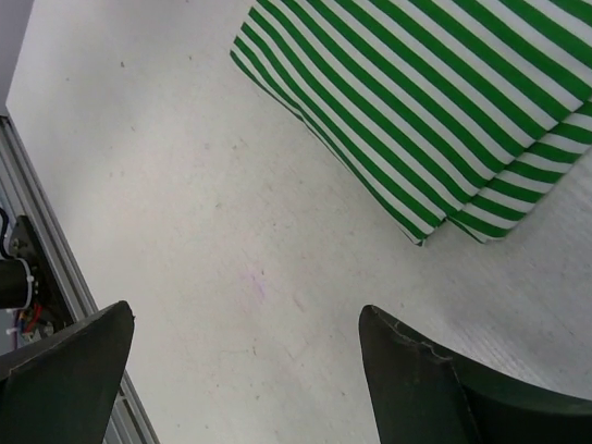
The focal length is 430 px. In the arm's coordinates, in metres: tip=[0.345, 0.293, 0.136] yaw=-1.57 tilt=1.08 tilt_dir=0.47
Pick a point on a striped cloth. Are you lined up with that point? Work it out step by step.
Striped cloth: at (459, 106)
Where the gripper would land if lowered straight down: (386, 302)
Gap right in the image ≈ 0.041 m
Gap up in the image ≈ 0.098 m
Image right, in the arm's axes = (cos(yaw), sin(yaw)) = (cos(-1.57), sin(-1.57)) = (0.001, -1.000)
Image up, in the arm's axes = (-sin(yaw), cos(yaw)) = (1.000, 0.001)
Move = gap right × image right + gap up × image up = 0.041 × (0.001, -1.000) + 0.098 × (1.000, 0.001) = (0.098, -0.041) m
Goal = tip + move = (0.345, 0.293) + (0.098, -0.041) = (0.443, 0.252) m
Distance to move = √(0.098² + (-0.041)²) = 0.106 m
Lined up (within 0.02 m)? 0.106 ≥ 0.02, so no
